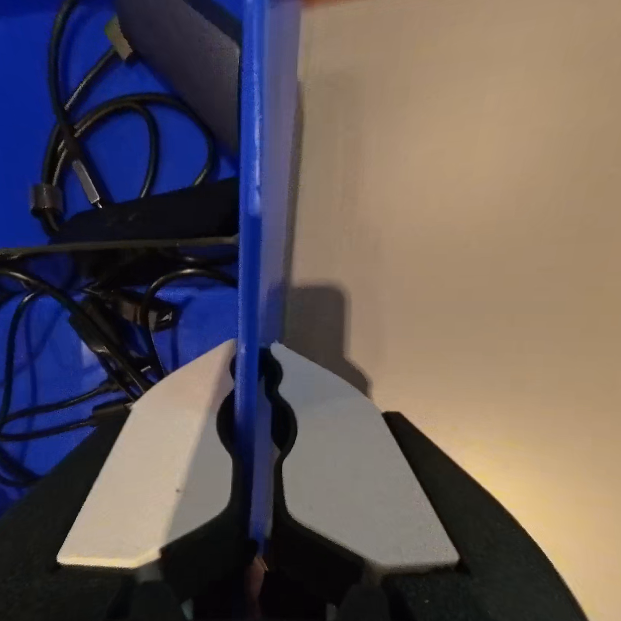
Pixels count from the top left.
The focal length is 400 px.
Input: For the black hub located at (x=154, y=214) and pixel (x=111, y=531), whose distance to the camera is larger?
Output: the black hub located at (x=154, y=214)
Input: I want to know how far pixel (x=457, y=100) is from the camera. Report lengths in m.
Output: approximately 0.319 metres
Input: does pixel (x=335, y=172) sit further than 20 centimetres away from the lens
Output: yes
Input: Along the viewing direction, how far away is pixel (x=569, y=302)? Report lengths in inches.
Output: approximately 10.6 inches
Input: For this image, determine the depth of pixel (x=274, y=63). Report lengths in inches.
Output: approximately 4.6 inches
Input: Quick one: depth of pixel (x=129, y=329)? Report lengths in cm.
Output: approximately 19.0 centimetres
